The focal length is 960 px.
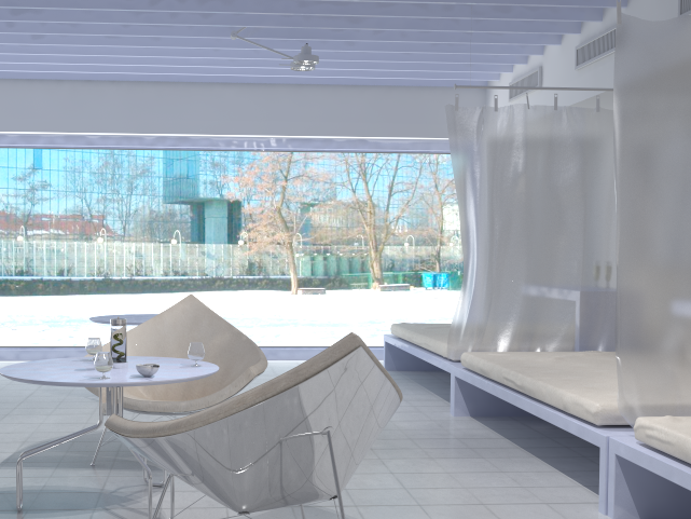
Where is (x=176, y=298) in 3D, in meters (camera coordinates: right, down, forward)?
(-1.80, 0.41, 10.08)

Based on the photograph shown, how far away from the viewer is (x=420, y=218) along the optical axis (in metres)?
10.5

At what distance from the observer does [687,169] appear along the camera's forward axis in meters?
3.69

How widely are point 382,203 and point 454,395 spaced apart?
15.9 feet

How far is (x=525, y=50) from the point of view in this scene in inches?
287

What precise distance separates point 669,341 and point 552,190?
236 cm

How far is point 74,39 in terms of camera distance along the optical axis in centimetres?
680

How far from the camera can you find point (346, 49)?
7097mm

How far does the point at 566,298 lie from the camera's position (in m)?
5.92

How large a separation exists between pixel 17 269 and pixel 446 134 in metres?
4.65

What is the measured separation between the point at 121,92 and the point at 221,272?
2.56 metres

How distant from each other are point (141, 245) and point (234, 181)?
120 centimetres

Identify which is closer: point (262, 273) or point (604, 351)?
point (604, 351)

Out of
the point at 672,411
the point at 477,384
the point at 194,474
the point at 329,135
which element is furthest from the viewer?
the point at 329,135

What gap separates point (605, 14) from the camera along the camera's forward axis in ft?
20.5

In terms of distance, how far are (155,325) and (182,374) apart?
145 cm

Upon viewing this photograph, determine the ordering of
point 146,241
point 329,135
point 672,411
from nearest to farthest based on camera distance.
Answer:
1. point 672,411
2. point 329,135
3. point 146,241

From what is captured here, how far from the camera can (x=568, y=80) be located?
22.4ft

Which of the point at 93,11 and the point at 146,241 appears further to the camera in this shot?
the point at 146,241

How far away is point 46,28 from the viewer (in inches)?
253

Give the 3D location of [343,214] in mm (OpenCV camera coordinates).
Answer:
(-28, -485, 10348)

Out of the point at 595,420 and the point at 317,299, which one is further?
the point at 317,299

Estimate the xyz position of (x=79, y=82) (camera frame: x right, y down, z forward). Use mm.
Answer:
(-2306, -1533, 8193)
